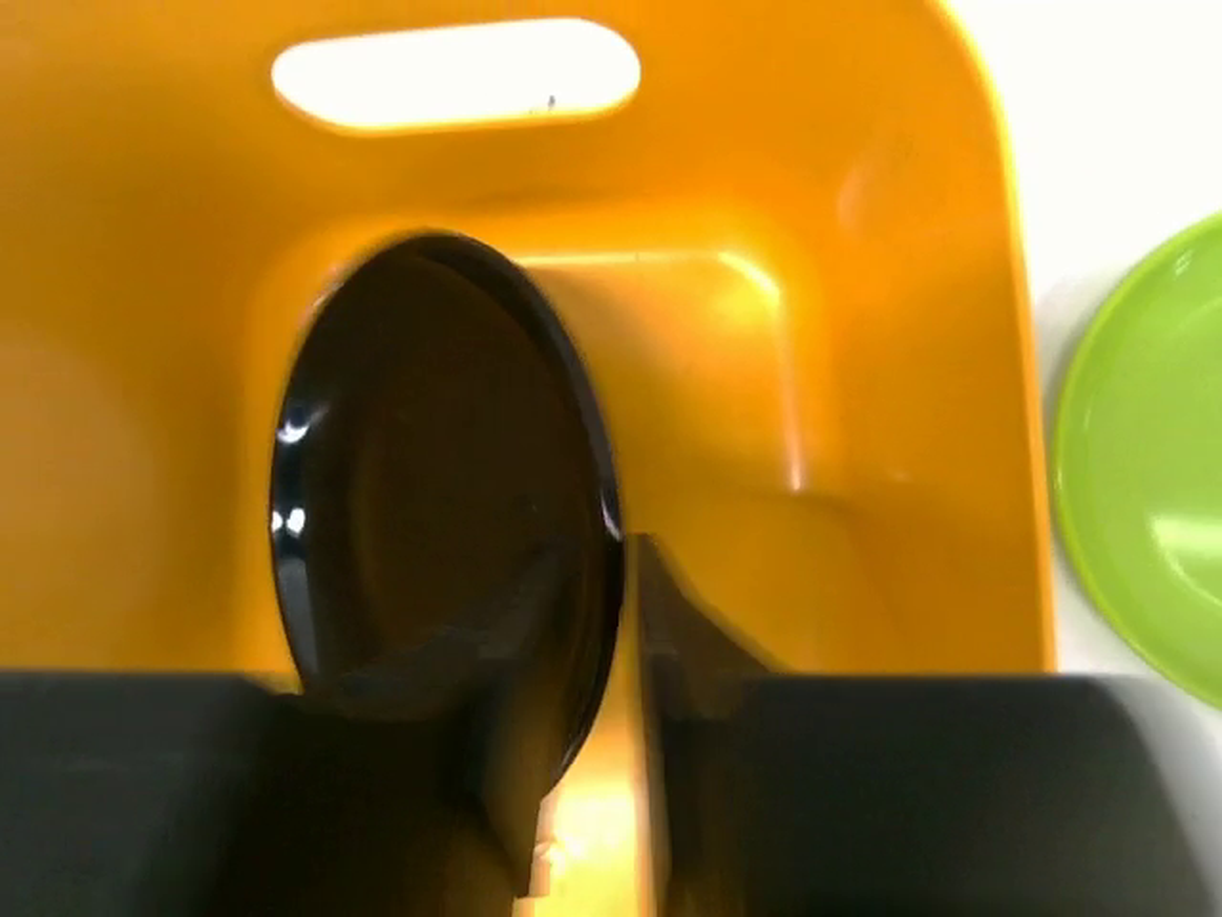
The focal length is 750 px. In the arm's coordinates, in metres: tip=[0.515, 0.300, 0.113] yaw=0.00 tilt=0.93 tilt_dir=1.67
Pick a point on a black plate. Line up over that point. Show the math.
Black plate: at (443, 467)
Going straight down, the gripper lands at: (599, 548)
Offset right in the picture ≈ -0.043 m
Offset up in the picture ≈ 0.017 m
Picture right, in the arm's axes = (cos(yaw), sin(yaw)) = (cos(0.00), sin(0.00)) = (1.000, 0.000)
Picture up, in the arm's axes = (-sin(yaw), cos(yaw)) = (0.000, 1.000)
Move = offset right * picture right + offset up * picture up = -0.043 * (1.000, 0.000) + 0.017 * (0.000, 1.000) = (-0.043, 0.017) m
Goal = tip + move = (0.515, 0.300) + (-0.043, 0.017) = (0.472, 0.317) m
Length of the move = sqrt((-0.043)^2 + 0.017^2) = 0.046 m
Already lined up (within 0.02 m)? 0.046 >= 0.02, so no
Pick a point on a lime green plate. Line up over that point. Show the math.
Lime green plate: at (1138, 419)
Going straight down, the gripper lands at: (599, 548)
Offset right in the picture ≈ 0.145 m
Offset up in the picture ≈ 0.032 m
Picture right, in the arm's axes = (cos(yaw), sin(yaw)) = (cos(0.00), sin(0.00)) = (1.000, 0.000)
Picture up, in the arm's axes = (-sin(yaw), cos(yaw)) = (0.000, 1.000)
Move = offset right * picture right + offset up * picture up = 0.145 * (1.000, 0.000) + 0.032 * (0.000, 1.000) = (0.145, 0.032) m
Goal = tip + move = (0.515, 0.300) + (0.145, 0.032) = (0.660, 0.332) m
Length of the move = sqrt(0.145^2 + 0.032^2) = 0.148 m
Already lined up (within 0.02 m)? 0.148 >= 0.02, so no
